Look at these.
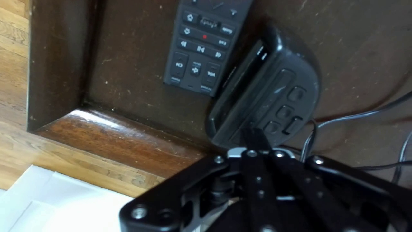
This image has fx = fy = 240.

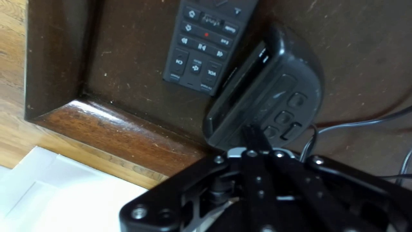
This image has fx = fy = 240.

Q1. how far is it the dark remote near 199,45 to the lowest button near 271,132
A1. Roughly 7.9 cm in a straight line.

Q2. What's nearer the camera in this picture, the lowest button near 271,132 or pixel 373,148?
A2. That would be the lowest button near 271,132.

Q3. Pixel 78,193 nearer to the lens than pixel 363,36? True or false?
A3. False.

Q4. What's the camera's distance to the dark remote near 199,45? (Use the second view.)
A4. Somewhere near 16.0 cm.

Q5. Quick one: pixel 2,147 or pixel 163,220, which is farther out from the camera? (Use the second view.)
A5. Pixel 2,147 is more distant.

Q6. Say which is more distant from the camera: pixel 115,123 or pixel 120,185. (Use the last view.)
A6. Pixel 120,185 is further.

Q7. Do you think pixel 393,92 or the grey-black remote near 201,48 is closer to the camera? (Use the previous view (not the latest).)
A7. Looks like the grey-black remote near 201,48.

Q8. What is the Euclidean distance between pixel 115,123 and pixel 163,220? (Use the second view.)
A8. I get 15.1 cm.

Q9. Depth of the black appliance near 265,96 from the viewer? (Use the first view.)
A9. The depth is 16.0 cm.

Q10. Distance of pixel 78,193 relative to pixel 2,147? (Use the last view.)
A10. Somewhere around 53.9 cm.

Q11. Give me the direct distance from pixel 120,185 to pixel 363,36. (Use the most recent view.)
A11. That's roughly 145.0 cm.

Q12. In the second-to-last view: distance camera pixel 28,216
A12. 112.1 cm from the camera.

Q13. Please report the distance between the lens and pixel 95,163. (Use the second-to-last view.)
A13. Close to 126.6 cm.

